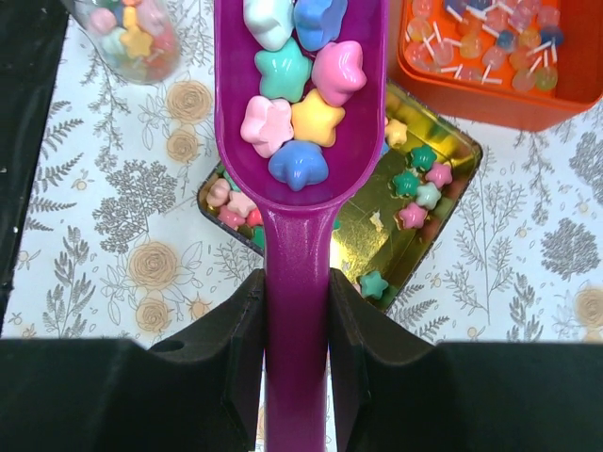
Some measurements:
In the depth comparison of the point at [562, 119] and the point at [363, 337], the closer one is the point at [363, 337].
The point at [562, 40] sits 36.5 centimetres from the camera.
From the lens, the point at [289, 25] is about 13.4 centimetres away.
